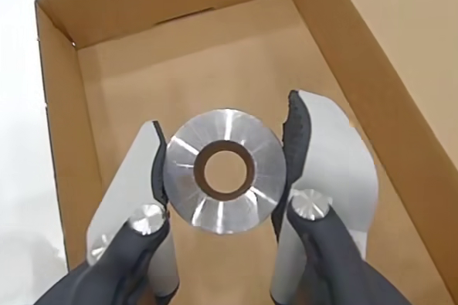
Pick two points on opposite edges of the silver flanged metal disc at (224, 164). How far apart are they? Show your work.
Actual size ≈ 3.8 cm
Endpoints: (224, 109), (224, 234)
Size in pixels = 234 − 109 = 125 px
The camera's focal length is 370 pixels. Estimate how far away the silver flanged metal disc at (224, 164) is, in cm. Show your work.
Depth = focal length × actual size / size in pixels = 370 × 3.8 / 125 = 11.2 cm
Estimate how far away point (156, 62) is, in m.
0.318
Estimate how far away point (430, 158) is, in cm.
21.7
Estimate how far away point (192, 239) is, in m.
0.256
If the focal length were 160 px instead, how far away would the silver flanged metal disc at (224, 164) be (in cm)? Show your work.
Depth = focal length × actual size / size in pixels = 160 × 3.8 / 125 = 4.9 cm
